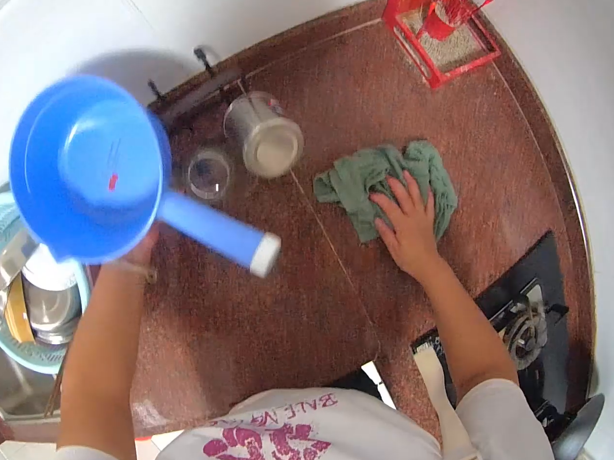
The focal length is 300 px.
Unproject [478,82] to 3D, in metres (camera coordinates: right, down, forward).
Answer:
(0.364, -0.285, 0.484)

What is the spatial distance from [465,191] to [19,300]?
751 mm

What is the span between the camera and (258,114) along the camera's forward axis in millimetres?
342

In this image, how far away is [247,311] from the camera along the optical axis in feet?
1.547

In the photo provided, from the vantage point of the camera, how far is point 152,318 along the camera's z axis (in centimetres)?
46.1

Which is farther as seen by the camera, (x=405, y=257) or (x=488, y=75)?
(x=488, y=75)

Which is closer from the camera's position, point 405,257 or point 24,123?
point 24,123

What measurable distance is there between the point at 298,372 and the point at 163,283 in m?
0.277

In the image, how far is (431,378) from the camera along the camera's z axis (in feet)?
0.944

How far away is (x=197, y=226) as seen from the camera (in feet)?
0.754

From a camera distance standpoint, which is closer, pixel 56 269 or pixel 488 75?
pixel 56 269

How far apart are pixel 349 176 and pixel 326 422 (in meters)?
0.327

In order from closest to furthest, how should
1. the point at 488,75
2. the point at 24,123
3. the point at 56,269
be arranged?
the point at 24,123 < the point at 56,269 < the point at 488,75

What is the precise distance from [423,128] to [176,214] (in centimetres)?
43.7

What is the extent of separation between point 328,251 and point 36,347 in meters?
0.550

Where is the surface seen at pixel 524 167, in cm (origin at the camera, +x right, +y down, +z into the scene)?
(46.0, -11.6, 49.0)

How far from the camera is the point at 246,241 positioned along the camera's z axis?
0.233m

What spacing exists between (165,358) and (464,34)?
2.864 ft

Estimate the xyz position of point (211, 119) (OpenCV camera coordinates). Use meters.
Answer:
(-0.152, -0.180, 0.445)

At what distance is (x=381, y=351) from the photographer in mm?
488

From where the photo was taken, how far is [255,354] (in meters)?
0.474

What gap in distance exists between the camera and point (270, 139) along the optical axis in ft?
1.072

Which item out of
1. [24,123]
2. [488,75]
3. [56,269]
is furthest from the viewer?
[488,75]
